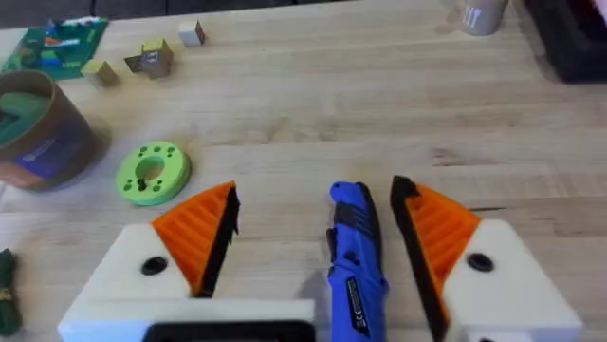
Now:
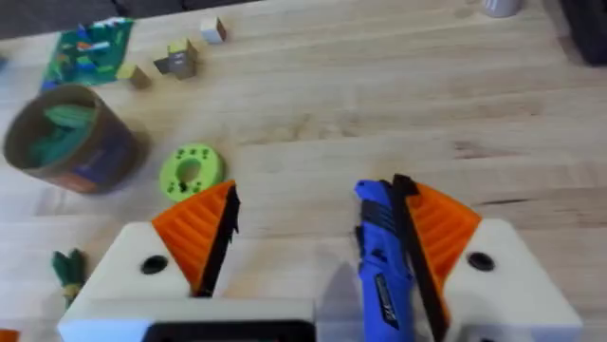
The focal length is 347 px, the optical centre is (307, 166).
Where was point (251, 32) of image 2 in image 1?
[230, 38]
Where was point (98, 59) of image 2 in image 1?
[64, 55]
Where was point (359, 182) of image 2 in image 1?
[335, 184]
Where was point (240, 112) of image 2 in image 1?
[212, 113]
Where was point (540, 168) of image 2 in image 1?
[519, 178]
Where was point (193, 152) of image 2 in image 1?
[156, 150]
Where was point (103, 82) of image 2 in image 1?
[67, 78]
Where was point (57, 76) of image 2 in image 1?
[16, 69]
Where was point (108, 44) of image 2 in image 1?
[78, 41]
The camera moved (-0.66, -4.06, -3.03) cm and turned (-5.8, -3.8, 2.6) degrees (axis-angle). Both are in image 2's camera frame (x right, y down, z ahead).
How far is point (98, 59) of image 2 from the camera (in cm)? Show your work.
In image 1: (64, 55)
Lens distortion: small
Without the rotation = (64, 55) rotated by (5.8, 3.8, -2.6) degrees = (84, 31)
Disparity in y = 31 - 59 = -28 px
Pixels from centre = 31 - 166 = -135 px
Depth = (focal length * move down - pixels from centre * move ahead) / disparity = (347 * (-4.06) - (-135) * (-3.03)) / (-28) = (-1408.82 - 409.05) / (-28) = -1817.87 / (-28) = 64.9 cm
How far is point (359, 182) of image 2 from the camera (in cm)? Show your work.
In image 1: (335, 184)
Lens distortion: small
Without the rotation = (335, 184) rotated by (5.8, 3.8, -2.6) degrees = (358, 147)
Disparity in y = 147 - 182 = -35 px
Pixels from centre = 147 - 166 = -19 px
Depth = (focal length * move down - pixels from centre * move ahead) / disparity = (347 * (-4.06) - (-19) * (-3.03)) / (-35) = (-1408.82 - 57.57) / (-35) = -1466.39 / (-35) = 41.9 cm
